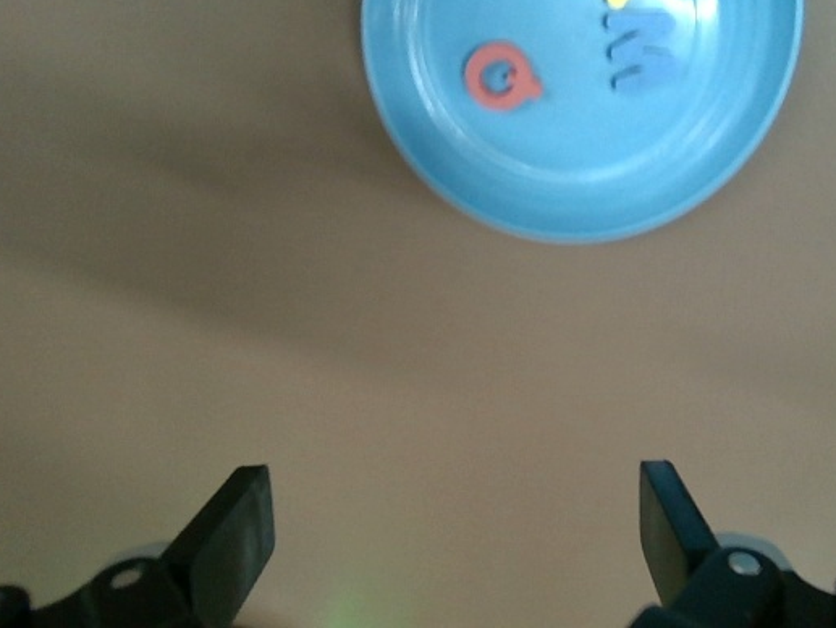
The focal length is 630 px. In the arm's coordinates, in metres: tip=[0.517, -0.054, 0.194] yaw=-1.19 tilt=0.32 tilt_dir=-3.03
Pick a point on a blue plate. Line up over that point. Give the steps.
Blue plate: pixel (582, 16)
Where the gripper would land: (502, 218)
Offset right in the image ~ 0.037 m
Offset up in the image ~ 0.096 m
Image right, in the arm's axes = (cos(yaw), sin(yaw)) = (cos(-1.19), sin(-1.19)) = (0.372, -0.928)
Image up, in the arm's axes = (-sin(yaw), cos(yaw)) = (0.928, 0.372)
Move = offset right * image right + offset up * image up = 0.037 * (0.372, -0.928) + 0.096 * (0.928, 0.372) = (0.103, 0.001) m
Goal = tip + move = (0.517, -0.054) + (0.103, 0.001) = (0.620, -0.053) m
Length of the move = sqrt(0.103**2 + 0.001**2) = 0.103 m
Lined up already (within 0.02 m)? 0.103 >= 0.02, so no
